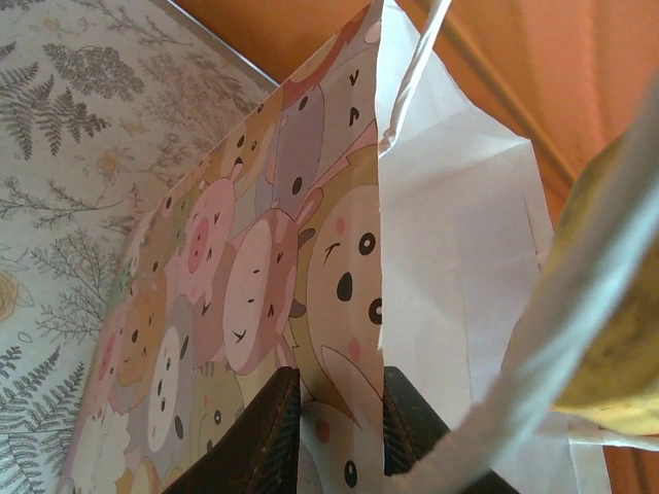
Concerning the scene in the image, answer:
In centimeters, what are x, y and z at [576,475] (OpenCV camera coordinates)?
(9.4, 8.8, 15.2)

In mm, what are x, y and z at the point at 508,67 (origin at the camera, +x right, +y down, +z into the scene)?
(211, -212, 472)

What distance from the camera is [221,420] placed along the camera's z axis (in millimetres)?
122

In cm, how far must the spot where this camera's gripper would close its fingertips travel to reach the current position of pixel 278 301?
2.9

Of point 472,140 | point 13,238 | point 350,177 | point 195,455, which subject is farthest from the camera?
point 13,238

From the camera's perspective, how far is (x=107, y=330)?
26.8 centimetres

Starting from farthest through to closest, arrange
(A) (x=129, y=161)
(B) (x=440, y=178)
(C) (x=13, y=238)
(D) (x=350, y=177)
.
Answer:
(A) (x=129, y=161) > (C) (x=13, y=238) > (B) (x=440, y=178) > (D) (x=350, y=177)

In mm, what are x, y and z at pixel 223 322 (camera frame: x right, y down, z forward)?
(-35, 25, 133)

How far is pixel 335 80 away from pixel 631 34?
0.465 m

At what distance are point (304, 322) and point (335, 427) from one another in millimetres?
26

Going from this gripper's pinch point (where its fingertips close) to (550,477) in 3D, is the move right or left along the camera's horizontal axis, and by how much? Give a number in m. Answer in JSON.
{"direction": "right", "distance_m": 0.082}

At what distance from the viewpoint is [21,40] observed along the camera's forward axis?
0.303 m

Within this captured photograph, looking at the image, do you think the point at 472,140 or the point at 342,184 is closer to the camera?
the point at 342,184

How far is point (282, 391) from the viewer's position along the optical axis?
0.077 m

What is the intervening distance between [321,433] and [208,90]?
15.90 inches

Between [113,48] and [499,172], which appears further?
[113,48]

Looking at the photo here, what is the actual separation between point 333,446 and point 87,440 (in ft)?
0.695

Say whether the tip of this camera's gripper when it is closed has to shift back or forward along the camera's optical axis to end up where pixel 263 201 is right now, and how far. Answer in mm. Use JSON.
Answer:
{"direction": "forward", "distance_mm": 40}

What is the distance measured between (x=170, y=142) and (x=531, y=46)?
402mm

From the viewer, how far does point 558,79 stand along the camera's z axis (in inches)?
18.81

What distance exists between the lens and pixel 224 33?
465 mm

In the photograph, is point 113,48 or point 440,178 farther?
point 113,48

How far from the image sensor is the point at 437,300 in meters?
0.212

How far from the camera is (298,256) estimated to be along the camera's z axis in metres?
0.110

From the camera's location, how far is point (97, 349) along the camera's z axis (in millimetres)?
272

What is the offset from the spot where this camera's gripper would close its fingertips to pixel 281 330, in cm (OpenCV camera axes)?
(-1.5, -1.0, 1.1)

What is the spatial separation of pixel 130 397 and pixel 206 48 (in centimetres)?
37.1
